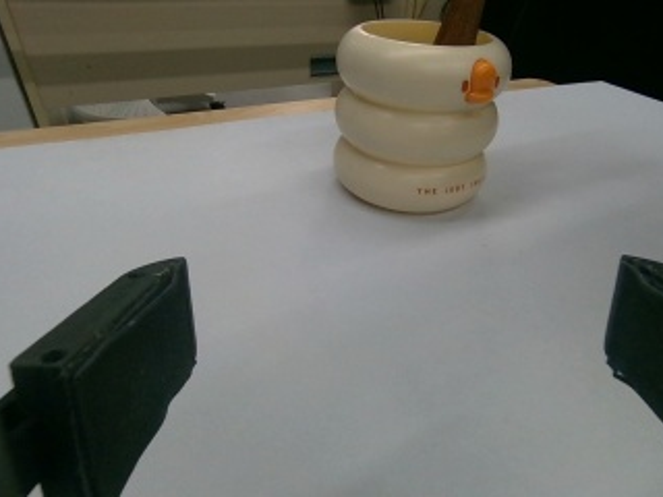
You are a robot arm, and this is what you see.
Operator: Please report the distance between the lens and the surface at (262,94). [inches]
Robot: I'd say 61 in.
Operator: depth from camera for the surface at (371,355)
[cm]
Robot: Roughly 19 cm.
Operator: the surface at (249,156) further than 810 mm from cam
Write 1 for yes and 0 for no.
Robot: 0
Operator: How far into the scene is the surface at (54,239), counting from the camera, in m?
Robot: Estimated at 0.25 m.
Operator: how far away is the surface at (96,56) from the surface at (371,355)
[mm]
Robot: It's about 1341 mm.
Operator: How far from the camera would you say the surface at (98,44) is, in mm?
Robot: 1209 mm from the camera.
